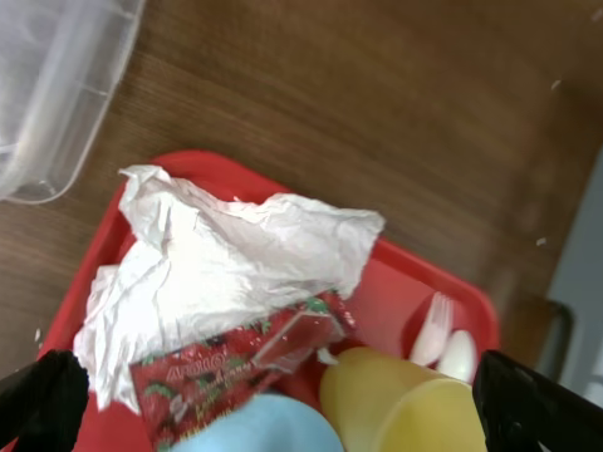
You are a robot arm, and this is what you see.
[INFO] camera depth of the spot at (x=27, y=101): 205 millimeters.
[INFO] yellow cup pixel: (x=406, y=402)
